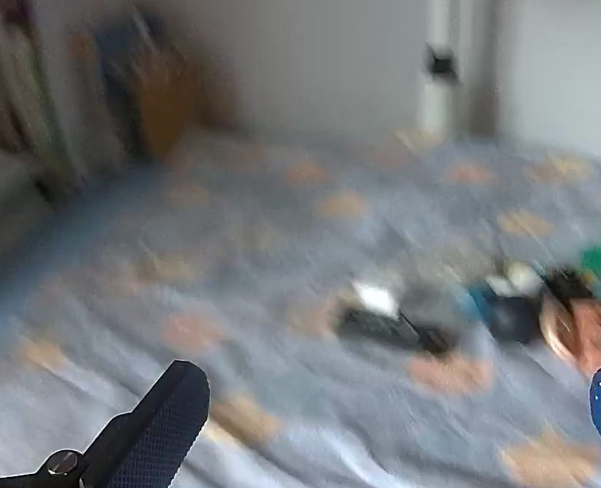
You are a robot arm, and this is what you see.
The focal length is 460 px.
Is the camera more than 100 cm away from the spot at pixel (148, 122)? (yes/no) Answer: no
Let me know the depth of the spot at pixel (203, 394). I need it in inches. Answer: approx. 4.4 in
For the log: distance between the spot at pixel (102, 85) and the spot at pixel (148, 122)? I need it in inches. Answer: approx. 3.5 in
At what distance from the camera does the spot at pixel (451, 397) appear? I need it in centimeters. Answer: approx. 26.4 cm
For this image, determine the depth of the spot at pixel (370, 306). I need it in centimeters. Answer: approx. 32.8 cm
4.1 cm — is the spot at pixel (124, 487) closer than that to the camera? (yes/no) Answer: no
